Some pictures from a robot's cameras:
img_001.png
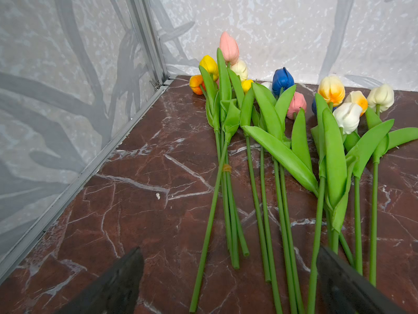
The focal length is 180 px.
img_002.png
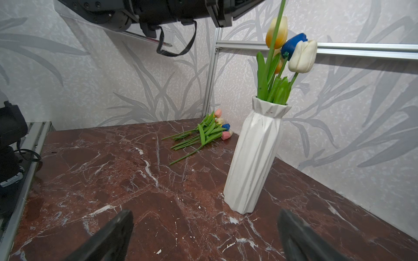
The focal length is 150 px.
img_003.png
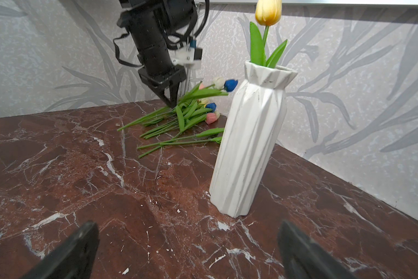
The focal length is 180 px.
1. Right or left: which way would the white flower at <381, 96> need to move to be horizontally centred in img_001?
left
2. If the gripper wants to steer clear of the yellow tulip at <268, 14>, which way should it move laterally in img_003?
left
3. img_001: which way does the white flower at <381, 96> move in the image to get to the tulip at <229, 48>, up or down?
up
